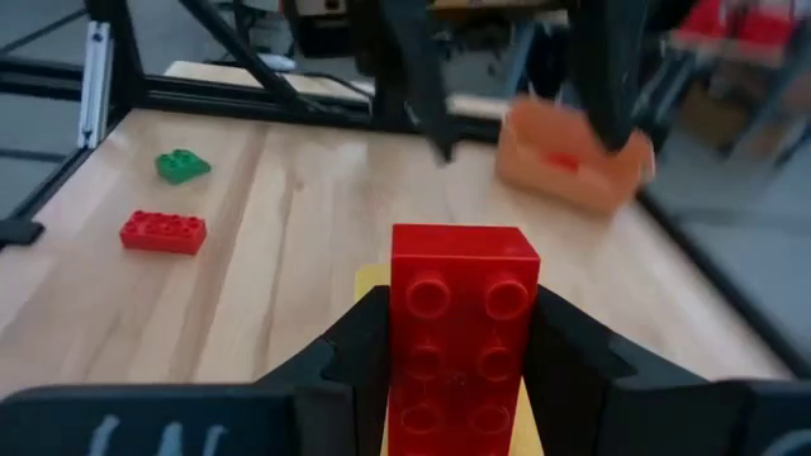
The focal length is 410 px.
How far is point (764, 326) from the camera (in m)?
0.413
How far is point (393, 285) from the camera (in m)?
0.086
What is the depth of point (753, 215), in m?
2.391
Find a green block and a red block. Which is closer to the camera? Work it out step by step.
Green block: at (179, 165), depth ~ 44.2 cm
Red block: at (463, 266), depth ~ 8.5 cm
Depths: 8.5 < 44.2
Closer: red block
